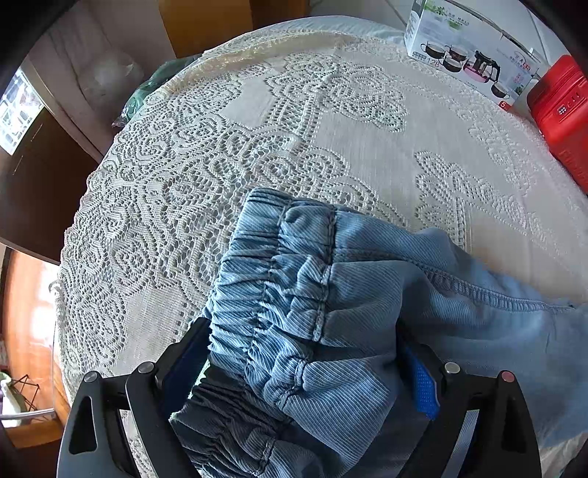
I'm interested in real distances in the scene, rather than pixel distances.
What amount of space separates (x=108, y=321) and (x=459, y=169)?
0.327 m

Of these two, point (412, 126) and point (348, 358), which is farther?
point (412, 126)

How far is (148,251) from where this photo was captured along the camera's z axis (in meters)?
0.141

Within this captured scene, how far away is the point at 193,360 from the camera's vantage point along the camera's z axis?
3.27 inches

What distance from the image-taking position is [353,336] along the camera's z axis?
0.082m

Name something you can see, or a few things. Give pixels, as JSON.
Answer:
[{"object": "lace-covered round table", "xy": [294, 121]}, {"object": "red bag", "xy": [562, 117]}, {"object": "tea-set box", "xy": [467, 48]}]

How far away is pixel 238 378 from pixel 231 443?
36 mm

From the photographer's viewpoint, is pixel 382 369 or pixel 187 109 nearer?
pixel 382 369

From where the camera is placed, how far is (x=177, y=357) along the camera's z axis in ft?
0.243

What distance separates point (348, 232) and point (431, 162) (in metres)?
0.132

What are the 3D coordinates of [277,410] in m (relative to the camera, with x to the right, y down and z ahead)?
(-0.009, 0.070, 0.084)

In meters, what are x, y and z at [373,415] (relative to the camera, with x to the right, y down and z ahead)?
(0.029, 0.061, 0.066)

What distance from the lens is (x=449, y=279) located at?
0.103m

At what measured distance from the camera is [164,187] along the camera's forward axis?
0.504 feet

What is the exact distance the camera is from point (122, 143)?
172mm

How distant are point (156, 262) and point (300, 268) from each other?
0.111m

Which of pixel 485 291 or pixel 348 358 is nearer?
pixel 348 358

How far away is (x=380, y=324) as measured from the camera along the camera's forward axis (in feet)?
0.278
